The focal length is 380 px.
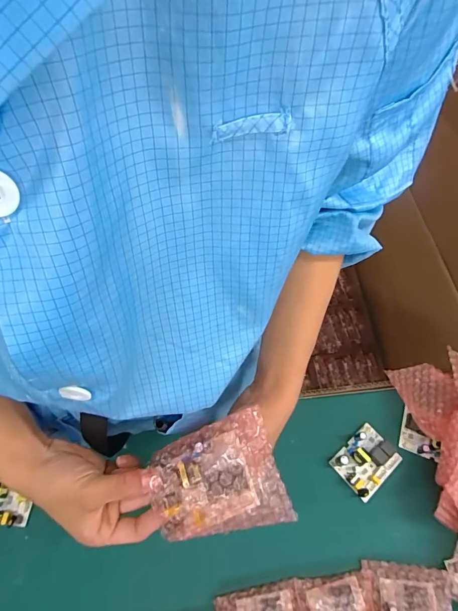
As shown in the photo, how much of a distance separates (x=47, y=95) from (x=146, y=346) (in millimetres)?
158

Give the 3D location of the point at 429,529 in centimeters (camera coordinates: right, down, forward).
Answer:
(25.1, 28.0, 47.0)

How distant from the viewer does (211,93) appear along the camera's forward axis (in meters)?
0.16

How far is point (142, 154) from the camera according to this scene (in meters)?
0.17

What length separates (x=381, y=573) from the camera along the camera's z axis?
0.44 m

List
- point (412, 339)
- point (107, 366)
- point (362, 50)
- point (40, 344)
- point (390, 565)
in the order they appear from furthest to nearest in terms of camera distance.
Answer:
point (412, 339), point (390, 565), point (107, 366), point (40, 344), point (362, 50)

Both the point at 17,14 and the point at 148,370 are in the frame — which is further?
the point at 148,370

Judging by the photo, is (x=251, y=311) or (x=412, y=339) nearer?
(x=251, y=311)

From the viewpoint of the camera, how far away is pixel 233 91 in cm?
16.1

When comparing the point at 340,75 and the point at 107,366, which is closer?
the point at 340,75

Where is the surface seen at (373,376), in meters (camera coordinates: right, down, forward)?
(0.338, 0.166, 0.877)

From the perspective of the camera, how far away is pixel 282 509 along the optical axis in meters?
0.30

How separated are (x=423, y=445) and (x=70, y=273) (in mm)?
519

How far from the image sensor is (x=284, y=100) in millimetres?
168

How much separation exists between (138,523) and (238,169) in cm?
31.2

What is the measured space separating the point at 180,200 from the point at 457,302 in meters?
0.61

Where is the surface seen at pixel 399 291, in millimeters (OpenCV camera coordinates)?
(372, -30, 817)

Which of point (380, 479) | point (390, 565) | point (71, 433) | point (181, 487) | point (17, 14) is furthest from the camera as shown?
point (380, 479)

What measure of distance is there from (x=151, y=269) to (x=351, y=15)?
147mm

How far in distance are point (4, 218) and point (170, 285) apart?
98mm

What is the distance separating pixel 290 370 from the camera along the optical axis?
0.36 metres

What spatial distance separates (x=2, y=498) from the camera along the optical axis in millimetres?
459

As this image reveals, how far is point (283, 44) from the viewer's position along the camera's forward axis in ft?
0.50
